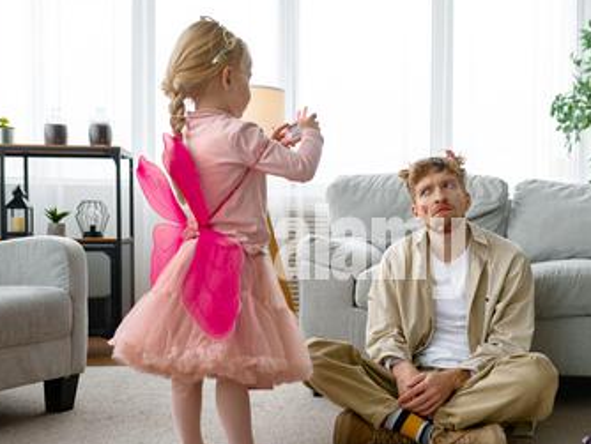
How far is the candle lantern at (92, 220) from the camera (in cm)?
416.8
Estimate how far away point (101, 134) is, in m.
3.86
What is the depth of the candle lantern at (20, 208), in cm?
379.5
